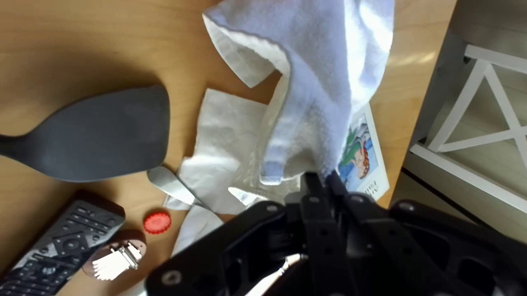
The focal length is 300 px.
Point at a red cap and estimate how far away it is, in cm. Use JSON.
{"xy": [157, 223], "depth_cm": 36.6}
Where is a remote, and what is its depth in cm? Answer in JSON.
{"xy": [65, 247], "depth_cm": 30.1}
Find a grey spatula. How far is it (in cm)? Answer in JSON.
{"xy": [110, 134], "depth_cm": 27.3}
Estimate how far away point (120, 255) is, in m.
0.347
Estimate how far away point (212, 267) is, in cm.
8.9
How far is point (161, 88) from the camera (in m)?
0.287
